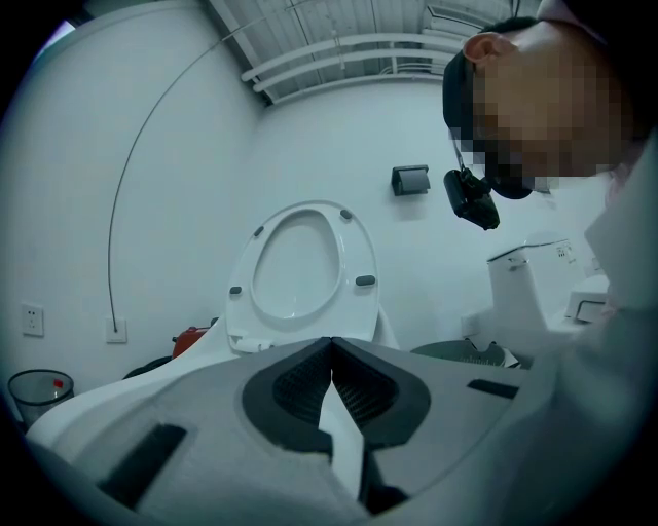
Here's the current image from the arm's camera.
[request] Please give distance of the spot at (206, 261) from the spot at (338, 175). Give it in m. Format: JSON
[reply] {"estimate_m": 0.895}
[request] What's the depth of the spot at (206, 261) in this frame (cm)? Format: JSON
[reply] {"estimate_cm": 72.3}
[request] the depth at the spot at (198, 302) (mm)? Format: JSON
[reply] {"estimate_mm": 641}
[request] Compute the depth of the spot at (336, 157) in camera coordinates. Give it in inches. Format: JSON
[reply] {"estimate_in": 34.0}
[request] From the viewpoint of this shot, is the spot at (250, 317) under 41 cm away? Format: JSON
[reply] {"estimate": true}
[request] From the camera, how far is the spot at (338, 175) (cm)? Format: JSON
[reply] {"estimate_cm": 83.1}
